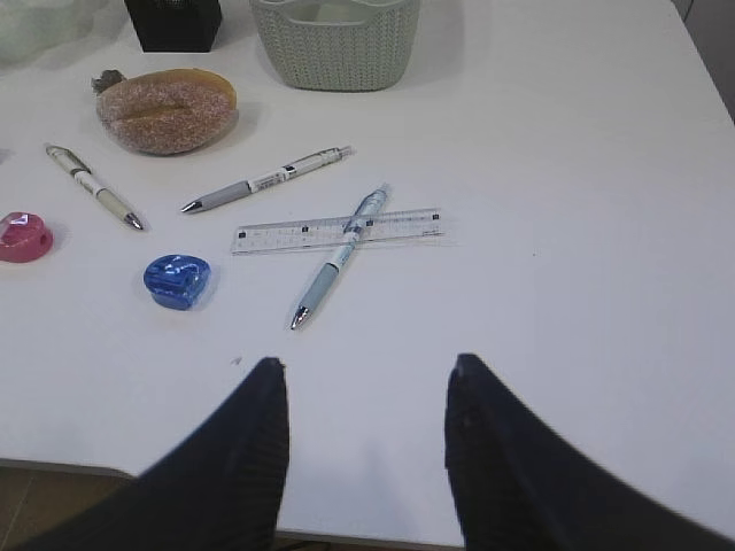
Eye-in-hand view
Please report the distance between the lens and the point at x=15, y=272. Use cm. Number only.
41.9
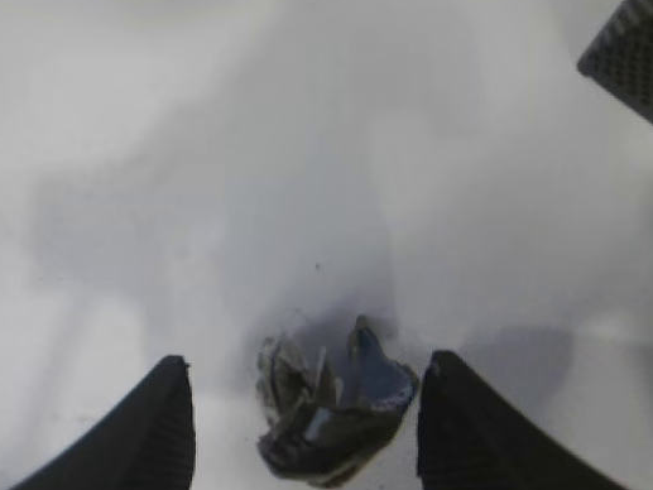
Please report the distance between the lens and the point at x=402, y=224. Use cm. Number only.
14.0
